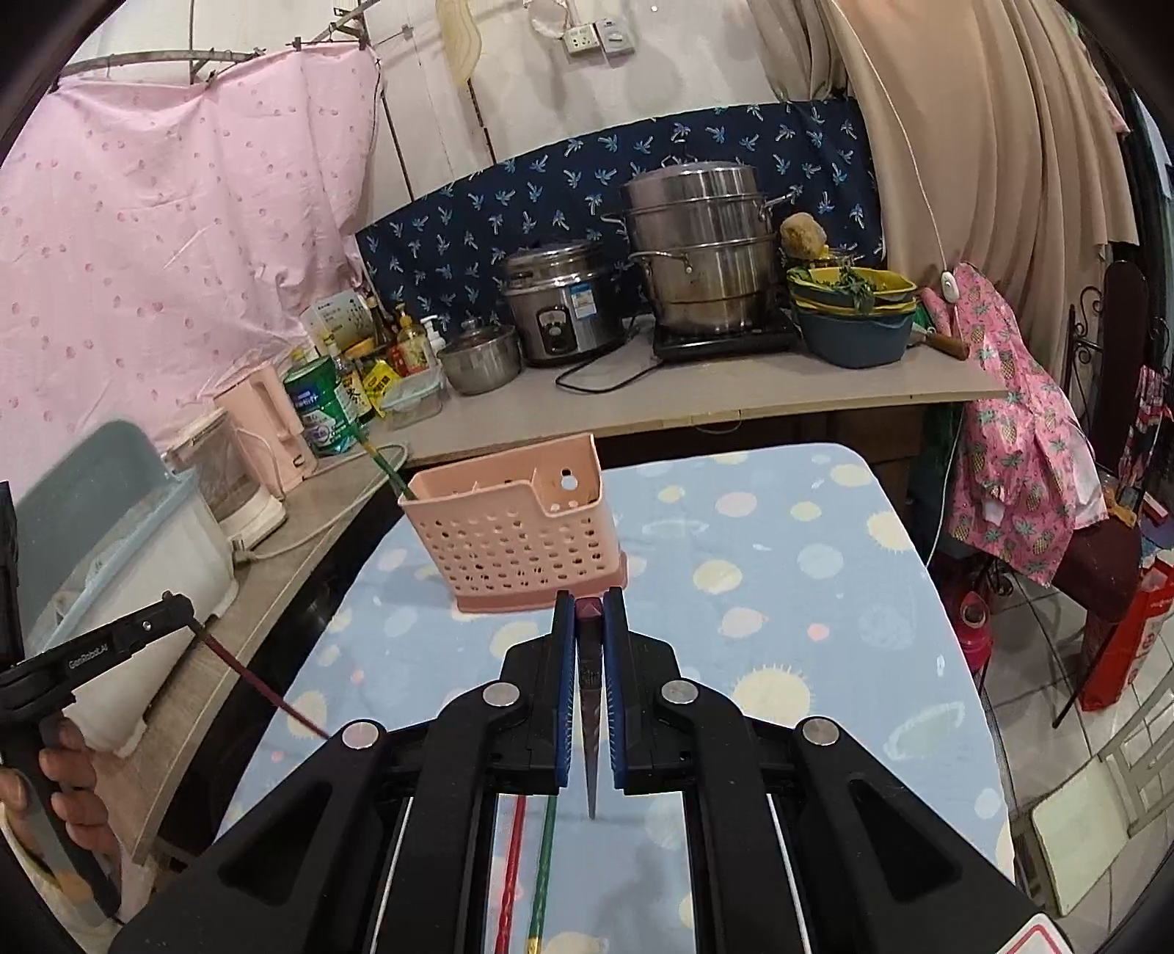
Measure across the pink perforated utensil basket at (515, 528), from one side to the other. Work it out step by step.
Physical size ≈ 15.9 cm
Opposite edges: (493, 454), (531, 609)
Size in the image = √((531 - 493)² + (609 - 454)²) = 160 px
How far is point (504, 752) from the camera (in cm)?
6.5
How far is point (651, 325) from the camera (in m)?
1.109
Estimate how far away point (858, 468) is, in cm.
49.3
